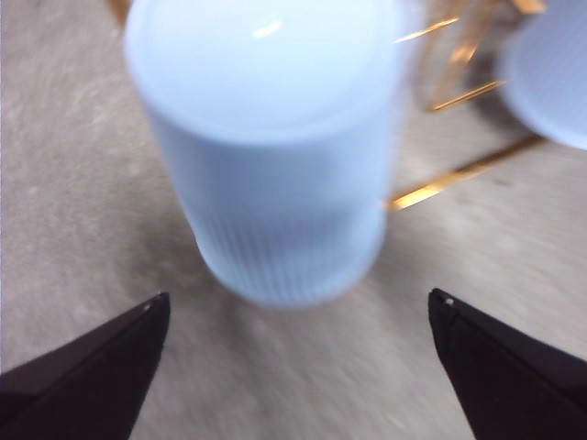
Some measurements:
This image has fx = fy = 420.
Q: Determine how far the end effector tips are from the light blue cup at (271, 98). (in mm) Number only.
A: 71
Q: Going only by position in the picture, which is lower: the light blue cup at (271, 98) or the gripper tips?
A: the gripper tips
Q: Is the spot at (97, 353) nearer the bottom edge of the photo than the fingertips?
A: yes
